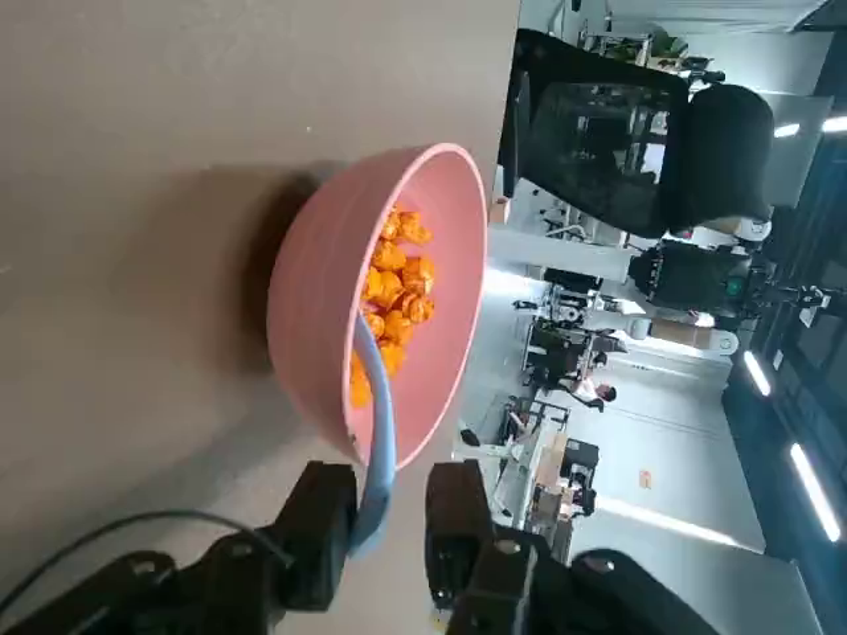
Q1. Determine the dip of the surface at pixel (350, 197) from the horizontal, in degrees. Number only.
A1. 72

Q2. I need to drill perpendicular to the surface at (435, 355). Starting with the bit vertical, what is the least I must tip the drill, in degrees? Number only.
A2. 79

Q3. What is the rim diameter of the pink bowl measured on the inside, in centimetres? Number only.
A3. 13

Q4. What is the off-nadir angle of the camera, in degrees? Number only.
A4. 71

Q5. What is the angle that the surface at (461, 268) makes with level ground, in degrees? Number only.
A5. 78

